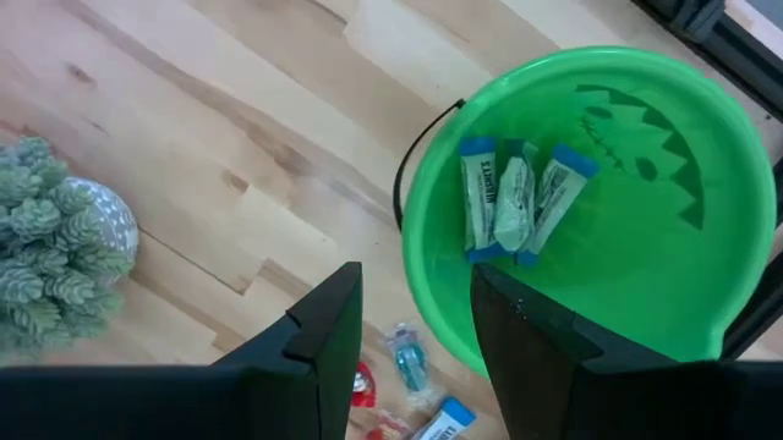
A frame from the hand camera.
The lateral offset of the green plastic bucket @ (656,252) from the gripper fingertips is six inches right.
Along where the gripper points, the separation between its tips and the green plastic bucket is five inches.
